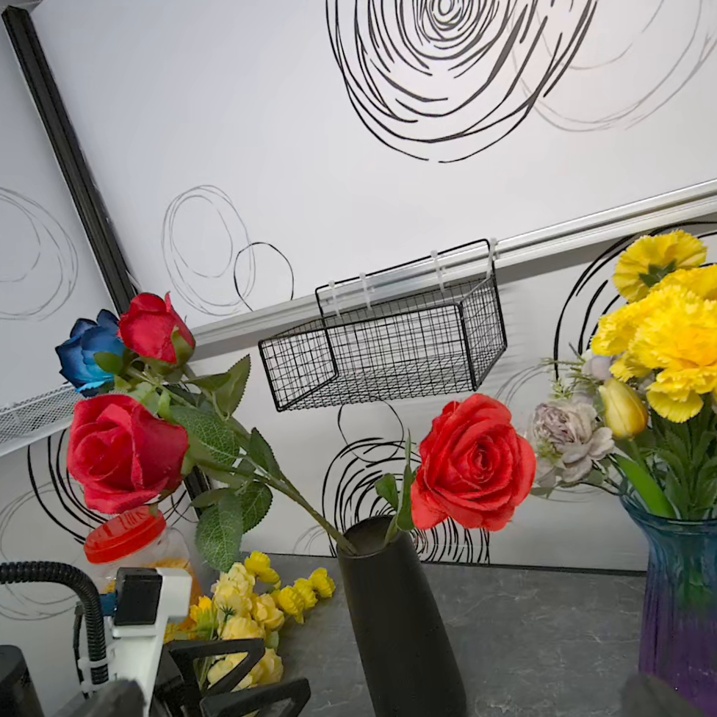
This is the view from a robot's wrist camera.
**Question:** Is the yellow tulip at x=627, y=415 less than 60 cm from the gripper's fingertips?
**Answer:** yep

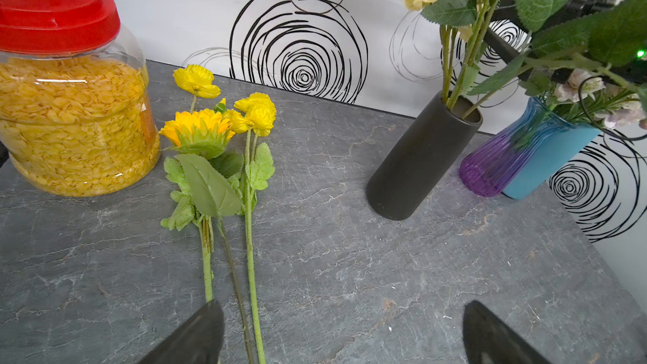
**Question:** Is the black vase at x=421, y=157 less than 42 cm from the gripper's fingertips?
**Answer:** yep

